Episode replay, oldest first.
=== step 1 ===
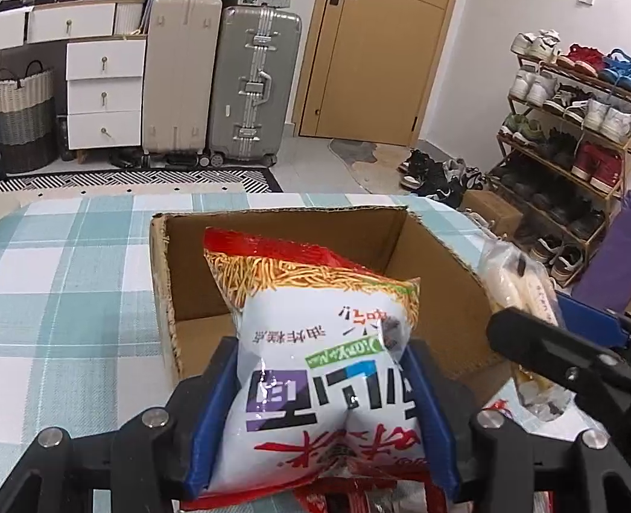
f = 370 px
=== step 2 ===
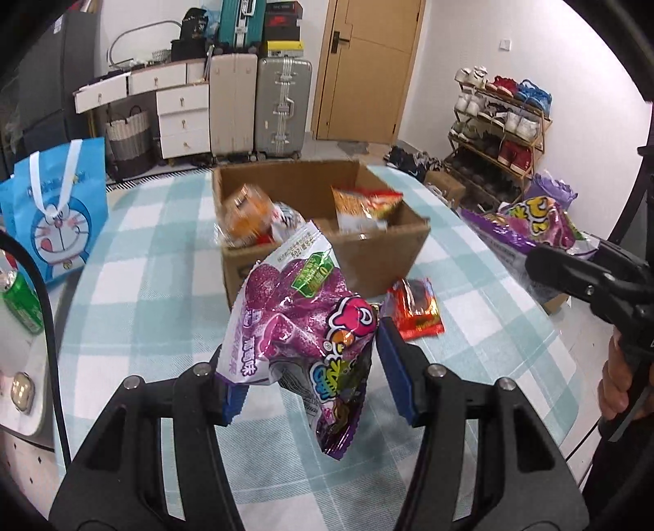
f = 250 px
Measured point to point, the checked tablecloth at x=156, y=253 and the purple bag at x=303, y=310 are 0.4 m apart.
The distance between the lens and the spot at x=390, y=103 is 2.5 m.
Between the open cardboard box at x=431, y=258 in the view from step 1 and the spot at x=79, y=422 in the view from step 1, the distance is 0.4 m.
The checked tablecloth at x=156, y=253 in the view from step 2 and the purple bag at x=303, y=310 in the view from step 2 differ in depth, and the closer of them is the purple bag.
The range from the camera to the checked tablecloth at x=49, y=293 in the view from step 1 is 0.4 m.
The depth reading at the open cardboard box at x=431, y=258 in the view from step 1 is 0.3 m.
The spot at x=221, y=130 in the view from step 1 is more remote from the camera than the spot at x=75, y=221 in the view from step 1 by 1.5 m.
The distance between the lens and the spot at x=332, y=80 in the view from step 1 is 2.5 m.
